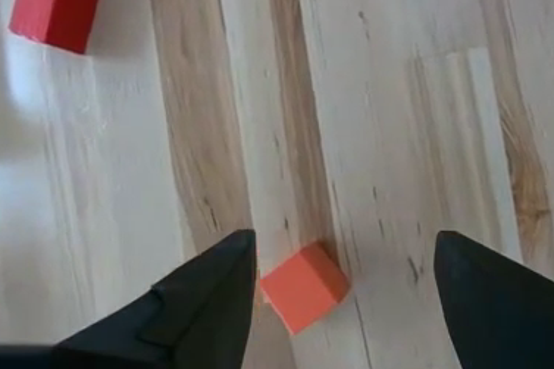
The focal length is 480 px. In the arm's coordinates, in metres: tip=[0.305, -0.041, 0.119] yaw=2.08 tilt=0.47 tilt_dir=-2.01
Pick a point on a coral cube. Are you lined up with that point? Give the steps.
Coral cube: pixel (304, 287)
Where the gripper would land: (407, 217)
Error right in the picture ≈ -0.045 m
Error up in the picture ≈ -0.031 m
Picture right, in the arm's axes = (cos(yaw), sin(yaw)) = (cos(2.08), sin(2.08)) = (-0.487, 0.873)
Picture up, in the arm's axes = (-sin(yaw), cos(yaw)) = (-0.873, -0.487)
Move = error right × picture right + error up × picture up = -0.045 × (-0.487, 0.873) + (-0.031) × (-0.873, -0.487) = (0.049, -0.024) m
Target = tip + move = (0.305, -0.041) + (0.049, -0.024) = (0.354, -0.065) m
Length of the move = √(0.049² + (-0.024)²) = 0.055 m
Lined up (within 0.02 m)? 0.055 ≥ 0.02, so no
